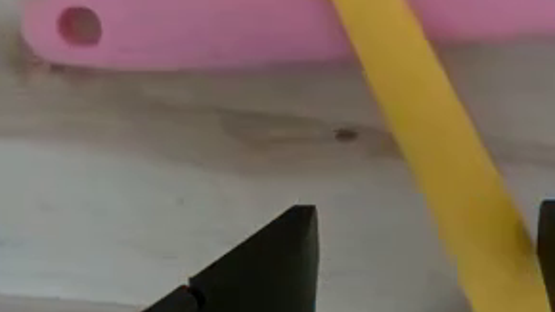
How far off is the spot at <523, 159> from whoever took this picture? 4.6 in
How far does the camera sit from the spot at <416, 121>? 3.7 in
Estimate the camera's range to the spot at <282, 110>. 4.5 in
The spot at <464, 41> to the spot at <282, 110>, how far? 1.4 in
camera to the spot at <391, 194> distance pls 4.8 in
